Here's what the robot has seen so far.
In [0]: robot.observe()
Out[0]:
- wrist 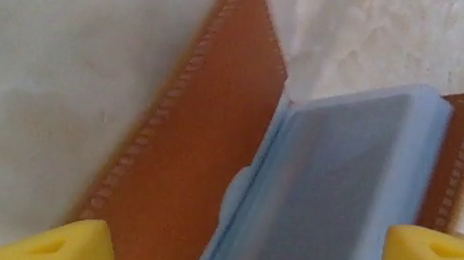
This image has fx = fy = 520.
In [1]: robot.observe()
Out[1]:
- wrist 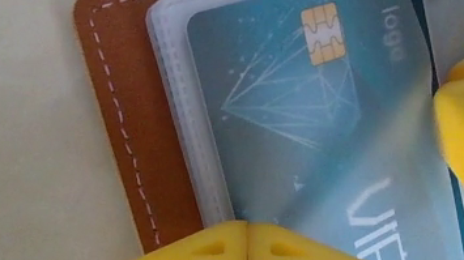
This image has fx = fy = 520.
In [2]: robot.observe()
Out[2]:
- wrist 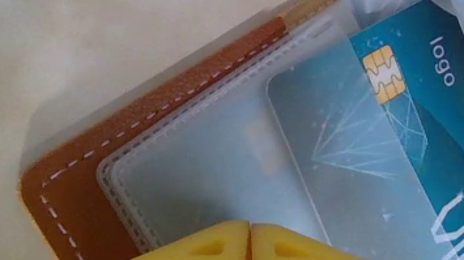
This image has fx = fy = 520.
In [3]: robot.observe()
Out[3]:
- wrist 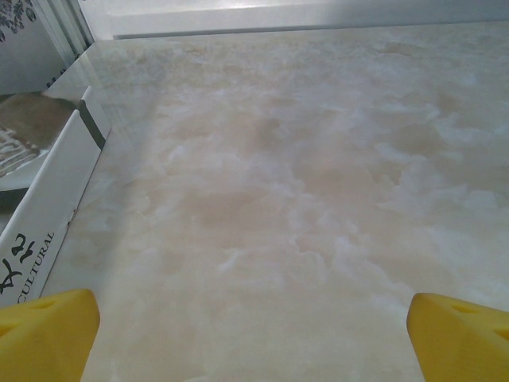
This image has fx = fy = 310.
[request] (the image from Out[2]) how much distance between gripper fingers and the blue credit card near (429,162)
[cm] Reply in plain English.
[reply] Distance from the claw tips to the blue credit card near (429,162) is estimated at 4.6 cm.
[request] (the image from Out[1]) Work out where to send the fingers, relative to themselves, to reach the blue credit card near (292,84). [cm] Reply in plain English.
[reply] The hand-frame displacement from the fingertips to the blue credit card near (292,84) is 0.8 cm to the right, 2.5 cm up and 1.8 cm forward.
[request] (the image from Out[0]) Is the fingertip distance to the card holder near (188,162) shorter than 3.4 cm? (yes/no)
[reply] No
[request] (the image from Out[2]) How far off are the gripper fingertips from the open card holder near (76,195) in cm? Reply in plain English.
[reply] The distance from the fingertips to the open card holder near (76,195) is 3.2 cm.
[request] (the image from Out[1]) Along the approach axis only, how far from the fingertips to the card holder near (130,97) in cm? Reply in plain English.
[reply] The forward distance from the fingertips along the tool axis to the card holder near (130,97) is 1.5 cm.
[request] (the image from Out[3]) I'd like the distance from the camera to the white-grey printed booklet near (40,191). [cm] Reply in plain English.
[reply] In camera coordinates, the white-grey printed booklet near (40,191) has a depth of 17.9 cm.
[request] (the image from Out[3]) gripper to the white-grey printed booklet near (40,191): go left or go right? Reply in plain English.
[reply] To bring the tool in line with the white-grey printed booklet near (40,191), nudge it left.
